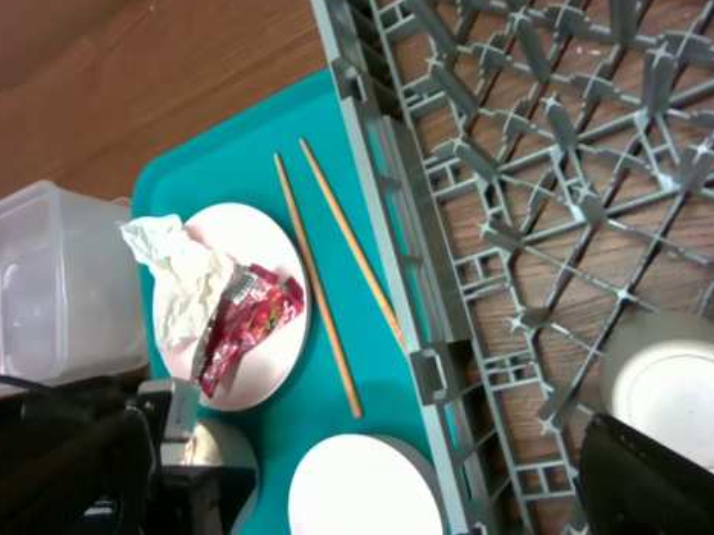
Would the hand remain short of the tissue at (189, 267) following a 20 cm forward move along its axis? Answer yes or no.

Yes.

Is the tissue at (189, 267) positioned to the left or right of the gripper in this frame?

Left.

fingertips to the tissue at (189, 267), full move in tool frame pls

16.5 cm left, 12.9 cm down, 34.6 cm forward.

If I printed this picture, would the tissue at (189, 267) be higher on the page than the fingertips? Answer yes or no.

Yes.

